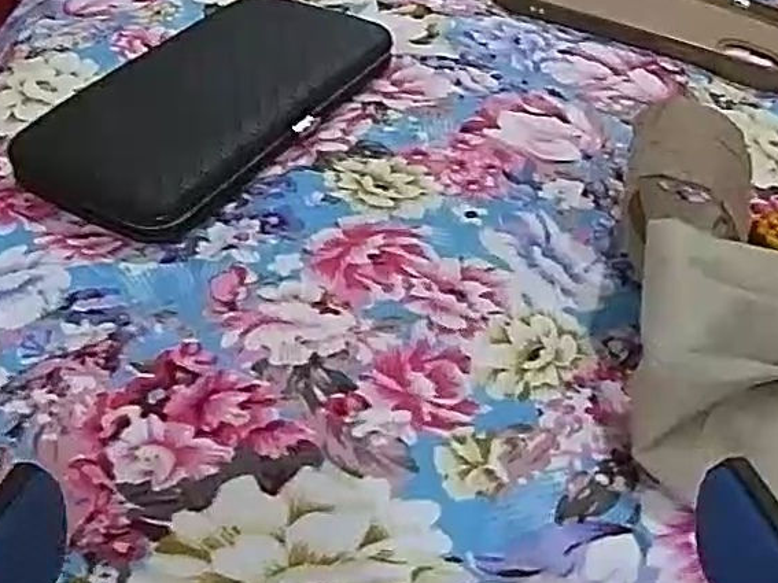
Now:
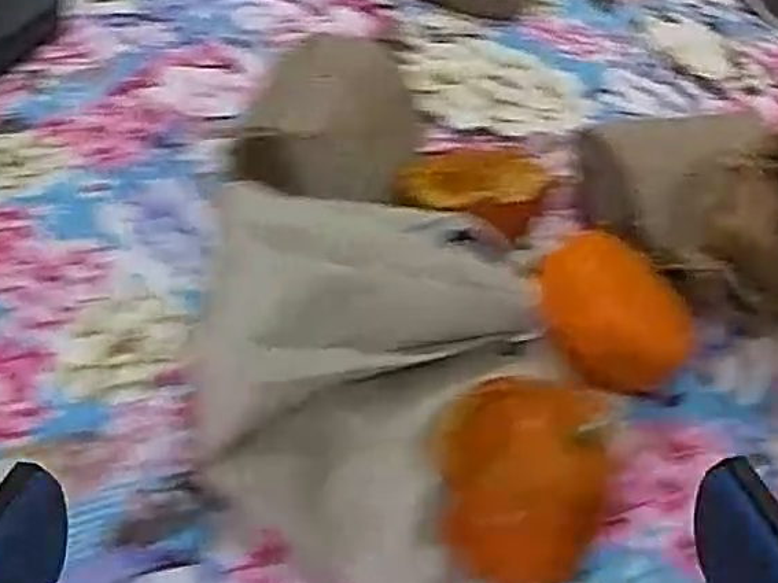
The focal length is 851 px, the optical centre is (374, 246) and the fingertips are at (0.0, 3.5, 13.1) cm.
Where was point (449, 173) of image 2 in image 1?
out of view
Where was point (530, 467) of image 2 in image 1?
out of view
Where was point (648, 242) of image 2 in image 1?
out of view
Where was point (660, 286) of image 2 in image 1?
out of view
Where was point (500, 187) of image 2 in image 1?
out of view
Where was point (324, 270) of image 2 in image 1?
[738, 296]
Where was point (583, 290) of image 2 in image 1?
out of view
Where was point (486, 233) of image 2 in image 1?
out of view
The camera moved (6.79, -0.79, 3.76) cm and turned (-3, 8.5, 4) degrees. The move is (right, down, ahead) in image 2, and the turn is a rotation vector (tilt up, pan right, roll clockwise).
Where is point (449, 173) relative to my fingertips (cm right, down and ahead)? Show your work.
In image 1: out of view, so can't triangulate
Estimated depth ≈ 21.2 cm
Right of the camera = (x - centre x) × depth / focal length = (449 - 374) × 21.2 / 851 = 1.9 cm
Down from the camera = (y - centre y) × depth / focal length = (173 - 246) × 21.2 / 851 = -1.8 cm
Offset = (right, down, depth) - fingertips = (1.9, -1.8, 21.2) - (0.0, 3.5, 13.1) = (1.9, -5.3, 8.1) cm
If I closed now, would that point be between the fingertips? no
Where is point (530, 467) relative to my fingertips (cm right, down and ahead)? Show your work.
In image 1: out of view, so can't triangulate
Estimated depth ≈ 14.1 cm
Right of the camera ≈ 2.7 cm
Down from the camera ≈ 3.8 cm
Offset = (right, down, depth) - fingertips = (2.7, 3.8, 14.1) - (0.0, 3.5, 13.1) = (2.7, 0.3, 1.0) cm
If I closed now, would that point be between the fingertips? maybe
